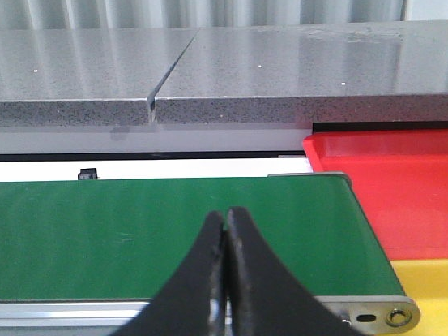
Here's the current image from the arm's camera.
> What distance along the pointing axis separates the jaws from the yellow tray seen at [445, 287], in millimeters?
151
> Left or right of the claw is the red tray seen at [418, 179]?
right
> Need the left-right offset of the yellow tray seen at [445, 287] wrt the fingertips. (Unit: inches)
right: 6.8
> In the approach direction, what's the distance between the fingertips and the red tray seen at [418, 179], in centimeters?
32.9
